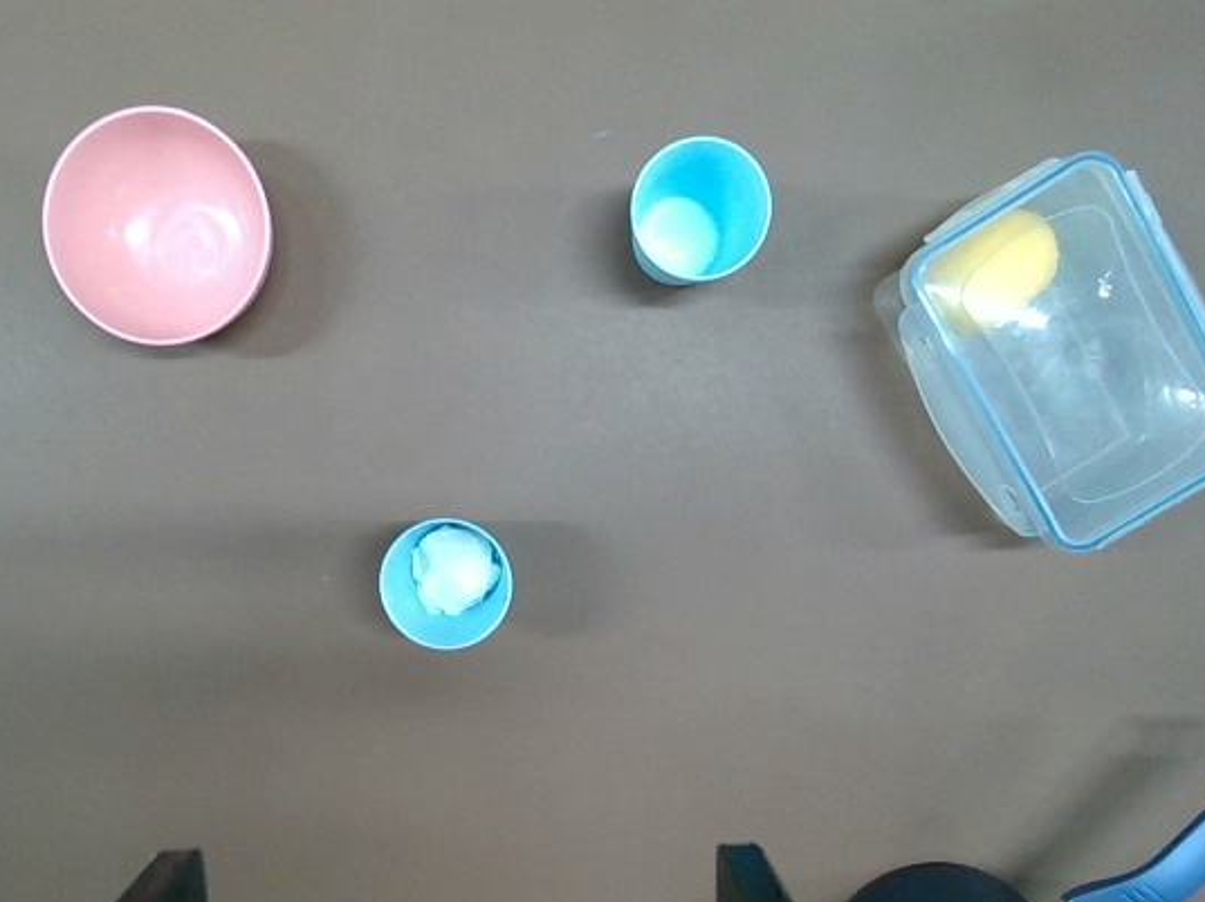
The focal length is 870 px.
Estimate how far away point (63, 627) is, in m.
0.590
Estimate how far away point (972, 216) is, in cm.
47.8
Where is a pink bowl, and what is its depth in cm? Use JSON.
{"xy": [153, 207], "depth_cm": 53.5}
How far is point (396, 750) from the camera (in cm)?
59.7
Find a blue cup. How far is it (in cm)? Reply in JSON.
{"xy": [703, 191], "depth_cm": 52.8}
